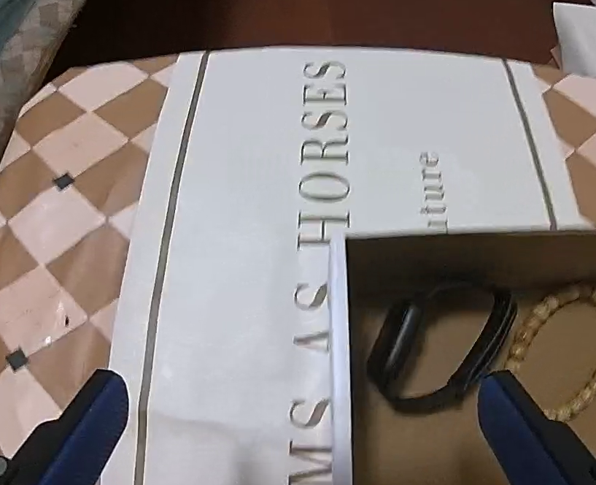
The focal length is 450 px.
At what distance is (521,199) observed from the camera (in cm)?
24.6

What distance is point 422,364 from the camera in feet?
0.678

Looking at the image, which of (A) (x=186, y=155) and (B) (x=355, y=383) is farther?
(A) (x=186, y=155)

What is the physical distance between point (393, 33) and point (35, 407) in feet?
3.382

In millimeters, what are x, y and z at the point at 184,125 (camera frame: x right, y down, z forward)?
(-74, -76, 279)

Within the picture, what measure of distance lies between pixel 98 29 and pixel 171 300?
1113mm

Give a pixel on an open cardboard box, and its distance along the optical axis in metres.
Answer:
(339, 392), 0.138 metres

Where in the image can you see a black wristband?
(440,345)

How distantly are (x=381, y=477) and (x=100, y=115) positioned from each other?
0.288 meters

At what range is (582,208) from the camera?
0.241 m

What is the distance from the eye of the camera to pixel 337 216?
9.68 inches

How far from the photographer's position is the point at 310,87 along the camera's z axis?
11.34 inches

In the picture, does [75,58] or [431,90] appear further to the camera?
[75,58]

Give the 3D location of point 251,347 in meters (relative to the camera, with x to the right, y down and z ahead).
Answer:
(-0.023, 0.052, 0.217)

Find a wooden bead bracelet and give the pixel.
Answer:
[578,348]

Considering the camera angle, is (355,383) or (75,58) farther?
(75,58)

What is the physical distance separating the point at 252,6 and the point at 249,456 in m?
1.097

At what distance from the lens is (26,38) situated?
371mm

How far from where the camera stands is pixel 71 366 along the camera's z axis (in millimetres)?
214

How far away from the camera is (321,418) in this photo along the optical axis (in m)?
0.201
